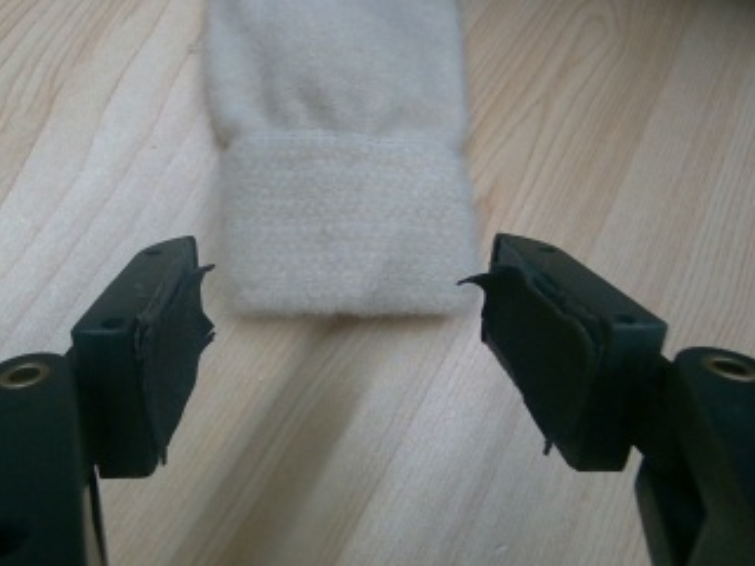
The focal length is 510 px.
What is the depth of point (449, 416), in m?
0.15
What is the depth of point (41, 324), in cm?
14.0
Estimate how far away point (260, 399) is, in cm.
14.1
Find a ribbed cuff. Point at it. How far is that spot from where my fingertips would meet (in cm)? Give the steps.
Where the fingertips would meet: pixel (334, 261), depth ≈ 10.8 cm
Ribbed cuff: pixel (343, 225), depth ≈ 14.2 cm
Forward = object depth − fingertip depth = 14.2 − 10.8 = 3.4 cm
Right of the fingertips ≈ 0.4 cm
Down from the fingertips ≈ -1.1 cm
Distance = √(forward² + right² + down²) = √(3.4² + 0.4² + (-1.1)²) = 3.6 cm
